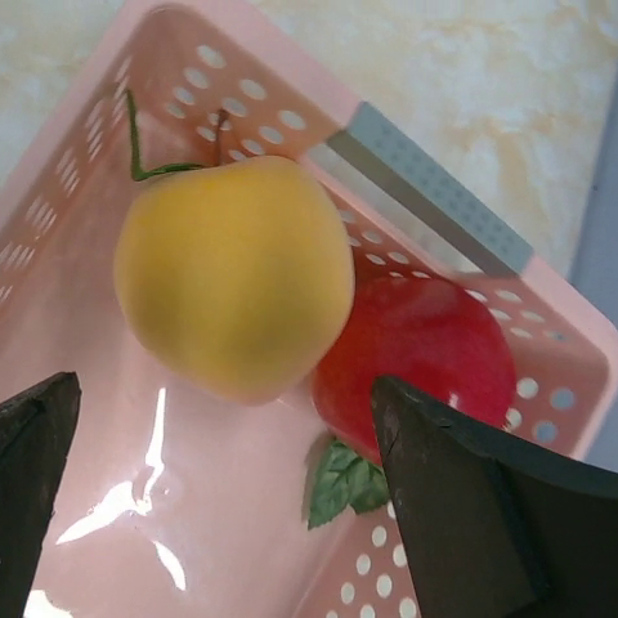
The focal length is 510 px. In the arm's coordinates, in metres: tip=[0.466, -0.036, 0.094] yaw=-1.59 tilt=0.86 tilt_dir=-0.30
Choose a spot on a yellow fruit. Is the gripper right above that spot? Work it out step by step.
Yellow fruit: pixel (233, 258)
Going straight down, the gripper lands at: (214, 375)
Offset right in the picture ≈ 0.000 m
Offset up in the picture ≈ 0.036 m
Picture right, in the arm's axes = (cos(yaw), sin(yaw)) = (cos(-1.59), sin(-1.59)) = (-0.019, -1.000)
Picture up, in the arm's axes = (-sin(yaw), cos(yaw)) = (1.000, -0.019)
Move = offset right × picture right + offset up × picture up = 0.000 × (-0.019, -1.000) + 0.036 × (1.000, -0.019) = (0.036, -0.001) m
Goal = tip + move = (0.466, -0.036) + (0.036, -0.001) = (0.502, -0.037) m
Length of the move = √(0.036² + (-0.001)²) = 0.036 m
Lined up (within 0.02 m)? 0.036 ≥ 0.02, so no
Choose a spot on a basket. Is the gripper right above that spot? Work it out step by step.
Basket: pixel (177, 522)
Going straight down, the gripper lands at: (214, 375)
Offset right in the picture ≈ 0.000 m
Offset up in the picture ≈ -0.077 m
Picture right, in the arm's axes = (cos(yaw), sin(yaw)) = (cos(-1.59), sin(-1.59)) = (-0.019, -1.000)
Picture up, in the arm's axes = (-sin(yaw), cos(yaw)) = (1.000, -0.019)
Move = offset right × picture right + offset up × picture up = 0.000 × (-0.019, -1.000) + (-0.077) × (1.000, -0.019) = (-0.077, 0.001) m
Goal = tip + move = (0.466, -0.036) + (-0.077, 0.001) = (0.389, -0.035) m
Length of the move = √((-0.077)² + 0.001²) = 0.077 m
Lined up (within 0.02 m)? 0.077 ≥ 0.02, so no
